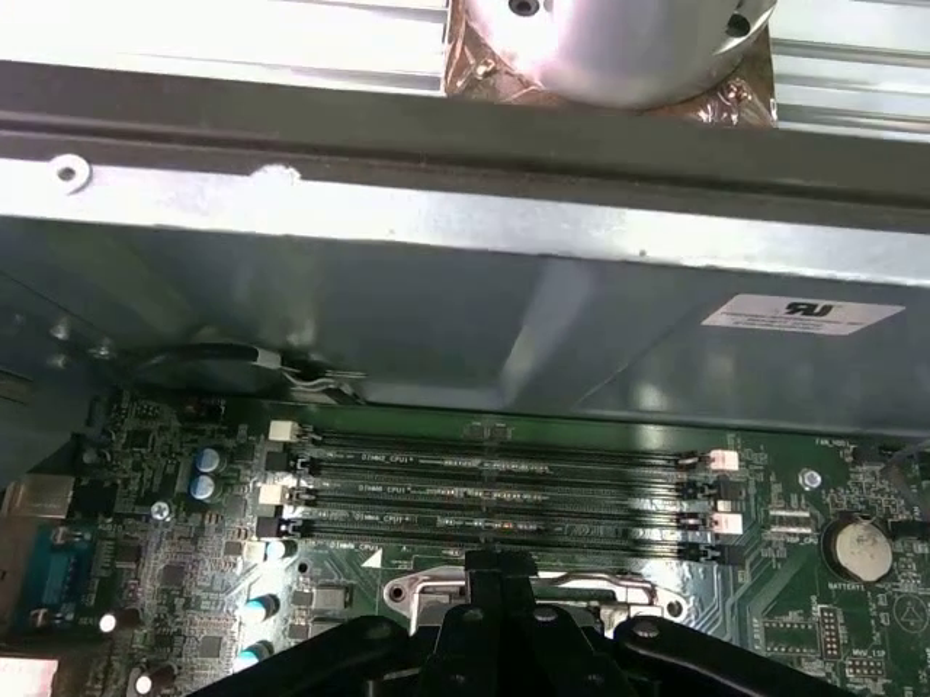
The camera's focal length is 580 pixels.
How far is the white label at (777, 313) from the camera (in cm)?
11.6
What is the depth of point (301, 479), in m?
0.194
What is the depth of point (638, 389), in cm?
16.8
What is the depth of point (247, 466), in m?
0.204
